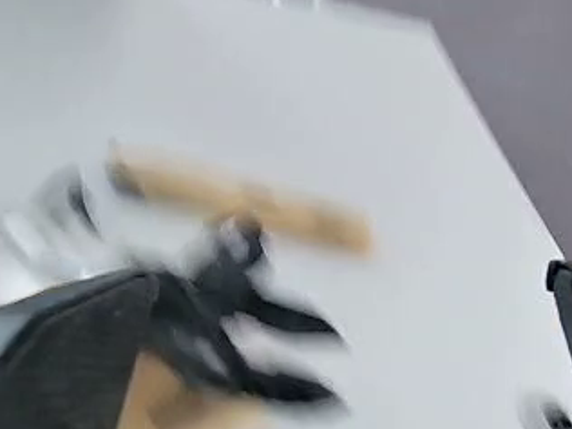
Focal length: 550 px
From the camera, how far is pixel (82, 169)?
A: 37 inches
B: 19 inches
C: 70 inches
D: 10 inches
B
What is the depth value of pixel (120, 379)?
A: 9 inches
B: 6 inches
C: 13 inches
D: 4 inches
D
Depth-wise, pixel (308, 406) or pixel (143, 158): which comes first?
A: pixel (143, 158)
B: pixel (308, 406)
B
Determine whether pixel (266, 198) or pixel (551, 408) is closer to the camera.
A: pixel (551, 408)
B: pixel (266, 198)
A
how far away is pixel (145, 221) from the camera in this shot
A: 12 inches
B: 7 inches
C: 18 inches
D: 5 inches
C
